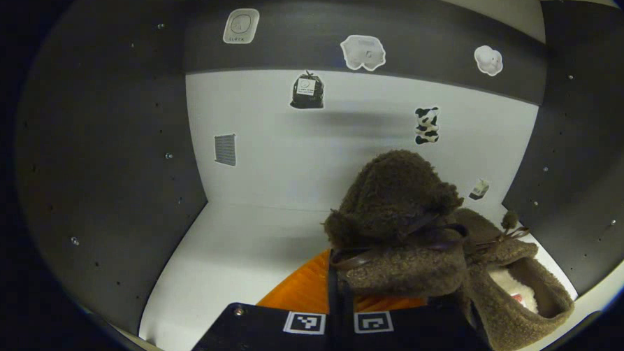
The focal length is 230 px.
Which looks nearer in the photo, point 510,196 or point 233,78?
point 233,78

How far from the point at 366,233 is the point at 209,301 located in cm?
15.5

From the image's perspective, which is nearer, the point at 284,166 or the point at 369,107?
the point at 369,107

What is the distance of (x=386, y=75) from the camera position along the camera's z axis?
0.196 meters

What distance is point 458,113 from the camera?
0.210 m

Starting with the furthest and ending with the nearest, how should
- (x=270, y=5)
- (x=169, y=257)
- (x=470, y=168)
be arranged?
1. (x=470, y=168)
2. (x=169, y=257)
3. (x=270, y=5)

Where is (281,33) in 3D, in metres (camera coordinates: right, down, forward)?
(-0.036, -0.159, 0.180)

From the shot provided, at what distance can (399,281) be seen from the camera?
90 mm

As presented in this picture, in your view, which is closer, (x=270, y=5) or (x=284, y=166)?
(x=270, y=5)

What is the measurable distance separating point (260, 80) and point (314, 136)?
0.300 ft

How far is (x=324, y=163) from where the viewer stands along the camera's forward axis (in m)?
0.260

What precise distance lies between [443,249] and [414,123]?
0.576 feet

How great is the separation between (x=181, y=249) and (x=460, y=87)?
0.380 m

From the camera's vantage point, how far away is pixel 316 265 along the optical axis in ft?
0.407

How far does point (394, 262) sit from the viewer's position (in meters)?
0.099

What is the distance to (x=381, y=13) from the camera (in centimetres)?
15.9

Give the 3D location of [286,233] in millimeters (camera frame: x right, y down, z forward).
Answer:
(-31, 76, 251)

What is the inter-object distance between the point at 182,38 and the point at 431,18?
0.907 feet

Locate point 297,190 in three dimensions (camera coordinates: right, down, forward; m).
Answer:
(-0.019, 0.022, 0.284)

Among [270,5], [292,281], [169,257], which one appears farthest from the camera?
[169,257]

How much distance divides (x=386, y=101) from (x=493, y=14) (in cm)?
20.0

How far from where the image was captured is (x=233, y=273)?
188mm

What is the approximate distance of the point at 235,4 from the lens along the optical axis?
0.161 m
